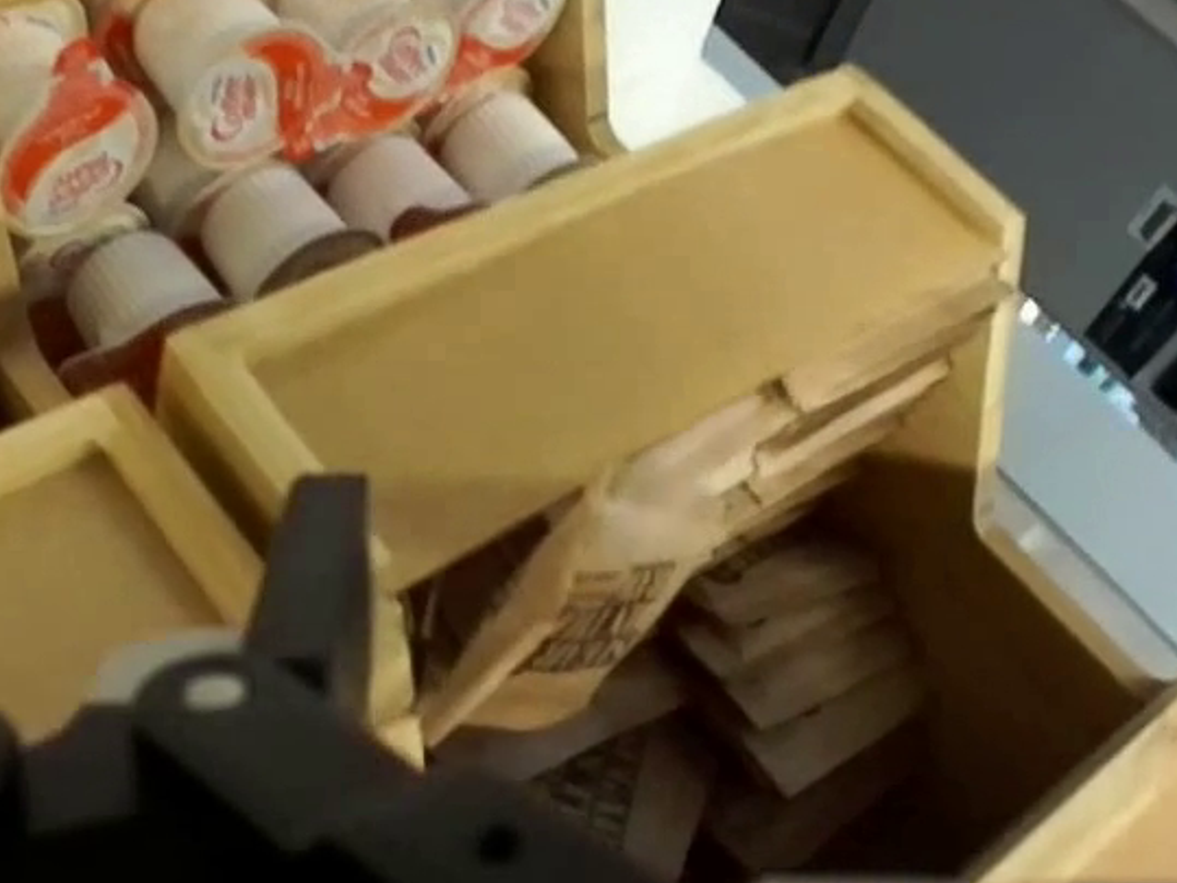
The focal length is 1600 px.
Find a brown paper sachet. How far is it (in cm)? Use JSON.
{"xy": [629, 538], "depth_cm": 25.7}
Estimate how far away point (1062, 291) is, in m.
2.54
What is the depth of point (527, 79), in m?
0.38
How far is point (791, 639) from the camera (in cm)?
33.5
